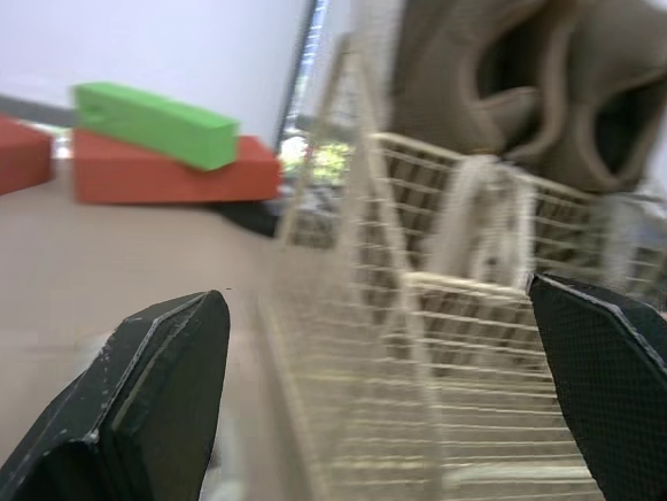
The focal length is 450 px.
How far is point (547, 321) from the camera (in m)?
0.094
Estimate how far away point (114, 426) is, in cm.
5.5
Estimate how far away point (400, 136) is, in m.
0.229
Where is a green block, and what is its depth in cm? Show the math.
Location: (189, 133)
Opposite edges: (75, 95), (235, 150)
Apparent size = sqrt((235 - 75)^2 + (150 - 95)^2) = 169 px
Physical size: about 17.9 cm
Depth = focal length * physical size / apparent size = 450 * 17.9 / 169 = 47.7 cm
